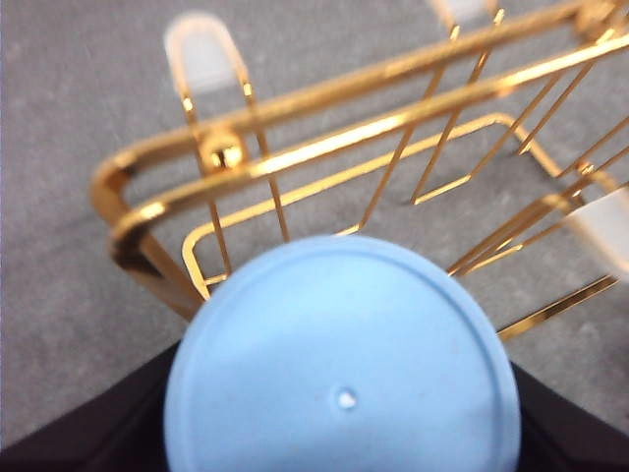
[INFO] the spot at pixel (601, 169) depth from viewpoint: 27.7 centimetres
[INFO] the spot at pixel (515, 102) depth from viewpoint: 31.0 centimetres
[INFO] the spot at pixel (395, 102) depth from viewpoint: 30.5 centimetres
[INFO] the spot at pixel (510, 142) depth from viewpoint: 29.8 centimetres
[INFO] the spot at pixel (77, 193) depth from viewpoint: 26.7 centimetres
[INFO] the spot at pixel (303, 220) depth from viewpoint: 26.7 centimetres
